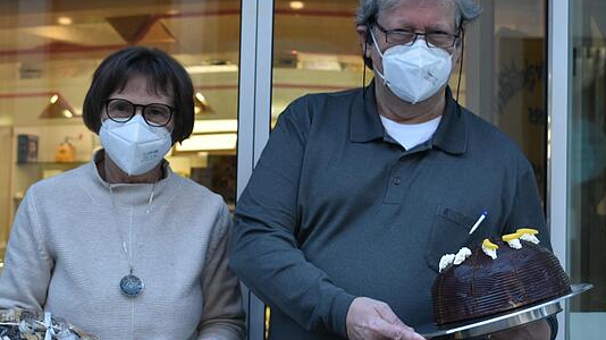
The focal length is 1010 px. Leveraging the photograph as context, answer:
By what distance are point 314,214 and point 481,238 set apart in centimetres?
34

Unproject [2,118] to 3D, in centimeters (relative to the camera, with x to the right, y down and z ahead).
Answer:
(-190, -33, 636)

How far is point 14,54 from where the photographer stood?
20.3 ft

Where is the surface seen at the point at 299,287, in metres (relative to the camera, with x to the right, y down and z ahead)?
(-0.01, 0.22, 1.90)

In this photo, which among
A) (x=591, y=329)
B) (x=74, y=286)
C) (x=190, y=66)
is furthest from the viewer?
(x=190, y=66)

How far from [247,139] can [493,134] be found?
1.02 m

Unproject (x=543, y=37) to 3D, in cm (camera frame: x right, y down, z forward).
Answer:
(74, -41, 313)

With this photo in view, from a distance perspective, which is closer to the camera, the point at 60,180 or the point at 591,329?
the point at 60,180

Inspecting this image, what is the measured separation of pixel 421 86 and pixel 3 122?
15.7 ft

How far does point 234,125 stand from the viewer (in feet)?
10.6

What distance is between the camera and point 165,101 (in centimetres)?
231

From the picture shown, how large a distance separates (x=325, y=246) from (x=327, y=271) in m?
0.06

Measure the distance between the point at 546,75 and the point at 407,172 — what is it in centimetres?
112

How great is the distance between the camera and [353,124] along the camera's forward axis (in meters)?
2.16

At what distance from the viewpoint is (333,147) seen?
213cm

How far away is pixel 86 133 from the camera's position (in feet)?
19.9

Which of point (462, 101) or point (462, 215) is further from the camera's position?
point (462, 101)

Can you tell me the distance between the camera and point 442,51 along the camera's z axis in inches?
82.4

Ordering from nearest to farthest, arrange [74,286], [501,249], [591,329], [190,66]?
1. [501,249]
2. [74,286]
3. [591,329]
4. [190,66]

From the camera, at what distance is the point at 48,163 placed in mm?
6323

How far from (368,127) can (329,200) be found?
190mm

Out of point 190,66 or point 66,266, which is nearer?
point 66,266

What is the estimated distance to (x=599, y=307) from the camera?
3.00m
